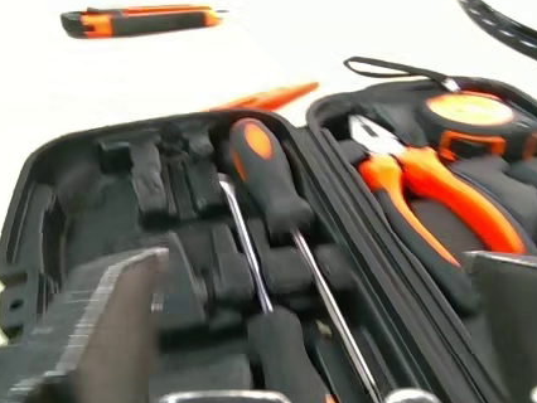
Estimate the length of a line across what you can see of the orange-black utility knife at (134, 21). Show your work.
True size ≈ 14.1 cm
Edge pixels: (62, 25), (220, 17)
Apparent size = √((220 − 62)² + (25 − 17)²) = 158 px
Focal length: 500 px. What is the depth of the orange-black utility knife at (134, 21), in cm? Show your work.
Distance from the camera = focal length × true size / apparent size = 500 × 14.1 / 158 = 44.6 cm
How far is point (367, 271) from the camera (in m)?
0.20
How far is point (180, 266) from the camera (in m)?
0.20
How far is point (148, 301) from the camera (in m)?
0.10
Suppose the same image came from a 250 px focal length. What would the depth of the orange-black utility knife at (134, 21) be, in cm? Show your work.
Distance from the camera = focal length × true size / apparent size = 250 × 14.1 / 158 = 22.3 cm
